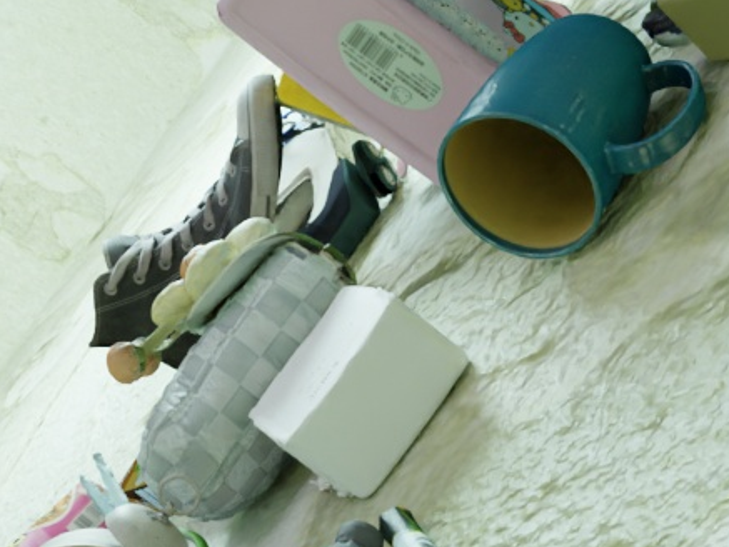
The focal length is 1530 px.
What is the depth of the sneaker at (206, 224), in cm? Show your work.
Edge pixels: (280, 125), (90, 343)
Real size across the view ≈ 21.1 cm
Apparent size = √((280 − 90)² + (343 − 125)²) = 289 px
Depth = focal length × real size / apparent size = 1530 × 21.1 / 289 = 111.7 cm
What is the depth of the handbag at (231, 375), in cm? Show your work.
Edge pixels: (300, 235), (187, 517)
Real size across the view ≈ 17.8 cm
Apparent size = √((300 − 187)² + (517 − 235)²) = 304 px
Depth = focal length × real size / apparent size = 1530 × 17.8 / 304 = 89.6 cm
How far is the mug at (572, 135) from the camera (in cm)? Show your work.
Edge pixels: (496, 247), (683, 60)
Real size across the view ≈ 12.6 cm
Apparent size = √((683 − 496)² + (247 − 60)²) = 264 px
Depth = focal length × real size / apparent size = 1530 × 12.6 / 264 = 73.0 cm
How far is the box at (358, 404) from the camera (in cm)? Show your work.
Edge pixels: (417, 313), (304, 466)
Real size across the view ≈ 9.8 cm
Apparent size = √((417 − 304)² + (466 − 313)²) = 190 px
Depth = focal length × real size / apparent size = 1530 × 9.8 / 190 = 78.9 cm
